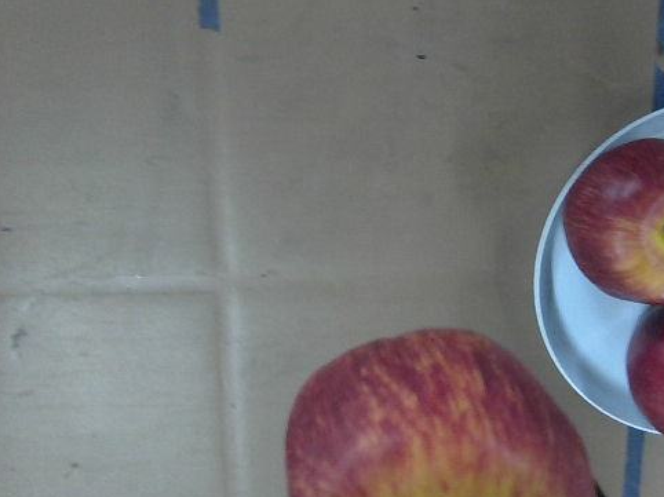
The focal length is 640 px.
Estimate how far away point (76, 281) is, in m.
0.350
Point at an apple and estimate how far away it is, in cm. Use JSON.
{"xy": [438, 471], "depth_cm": 10.9}
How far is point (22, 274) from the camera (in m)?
0.348
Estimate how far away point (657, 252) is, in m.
0.280
